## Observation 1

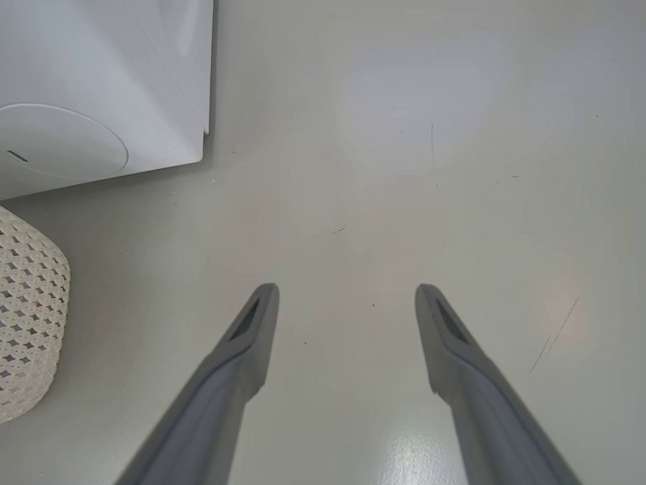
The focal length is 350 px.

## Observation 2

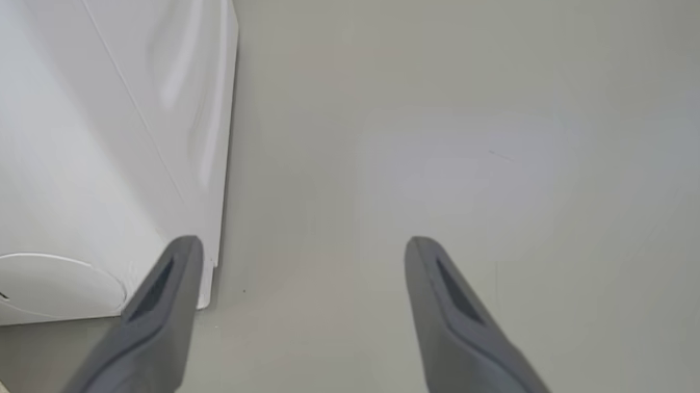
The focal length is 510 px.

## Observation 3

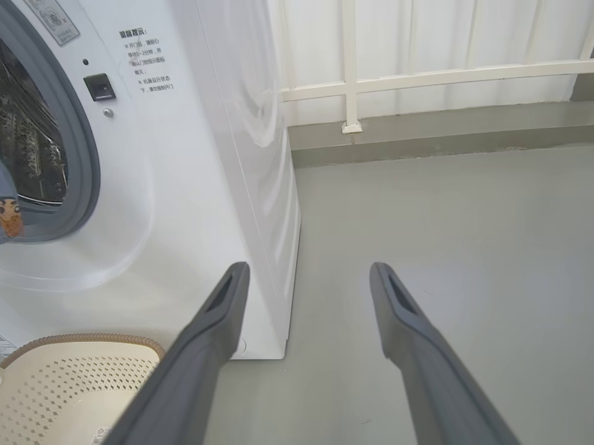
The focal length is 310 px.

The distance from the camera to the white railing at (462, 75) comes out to 928 millimetres.
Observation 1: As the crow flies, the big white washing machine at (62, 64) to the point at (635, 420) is 469 millimetres.
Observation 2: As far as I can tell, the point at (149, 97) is 315 millimetres from the camera.
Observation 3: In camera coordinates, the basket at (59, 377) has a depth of 492 millimetres.
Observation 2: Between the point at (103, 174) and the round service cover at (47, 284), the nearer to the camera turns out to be the point at (103, 174).
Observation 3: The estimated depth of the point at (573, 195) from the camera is 724 millimetres.
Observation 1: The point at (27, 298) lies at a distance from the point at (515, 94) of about 481 millimetres.
